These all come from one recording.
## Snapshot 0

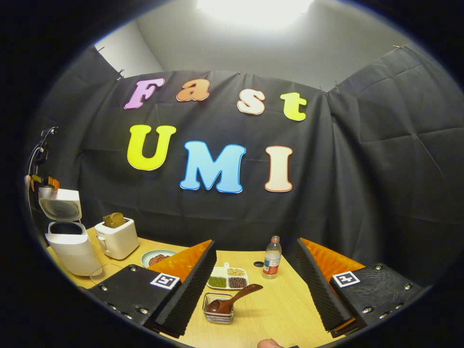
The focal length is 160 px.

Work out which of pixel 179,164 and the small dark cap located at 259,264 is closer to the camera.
small dark cap located at 259,264
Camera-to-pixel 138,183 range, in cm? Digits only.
84.5
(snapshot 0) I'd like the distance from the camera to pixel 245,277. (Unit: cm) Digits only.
47.7
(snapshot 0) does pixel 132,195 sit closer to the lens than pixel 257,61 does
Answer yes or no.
Yes
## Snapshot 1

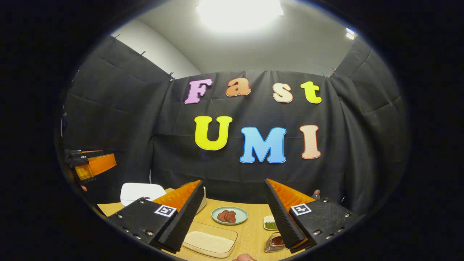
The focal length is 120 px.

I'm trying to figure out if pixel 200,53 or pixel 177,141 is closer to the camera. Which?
pixel 177,141
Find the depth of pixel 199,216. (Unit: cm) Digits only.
48.5
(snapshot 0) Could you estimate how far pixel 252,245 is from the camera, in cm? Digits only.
84.0
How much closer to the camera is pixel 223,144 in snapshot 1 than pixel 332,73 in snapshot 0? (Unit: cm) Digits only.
32.0
